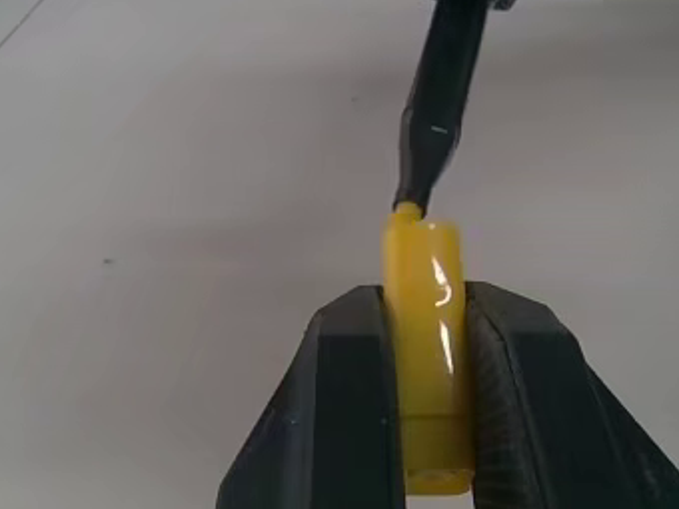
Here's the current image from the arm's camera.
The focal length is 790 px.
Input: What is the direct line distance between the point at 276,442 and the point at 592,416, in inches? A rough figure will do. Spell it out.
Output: one inch
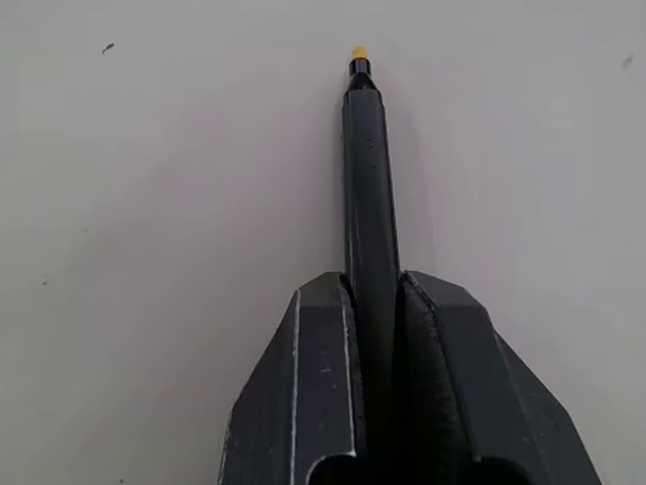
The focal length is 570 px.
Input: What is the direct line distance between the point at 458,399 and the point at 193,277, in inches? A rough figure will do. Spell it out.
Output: two inches
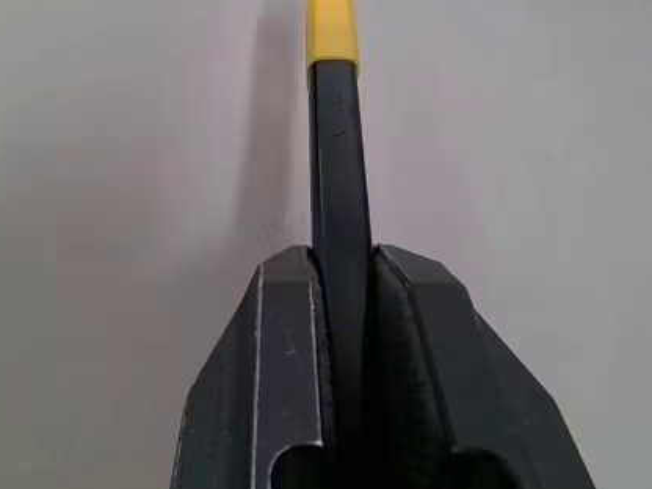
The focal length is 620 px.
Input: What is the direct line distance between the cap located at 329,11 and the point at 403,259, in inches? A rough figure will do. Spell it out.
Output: three inches
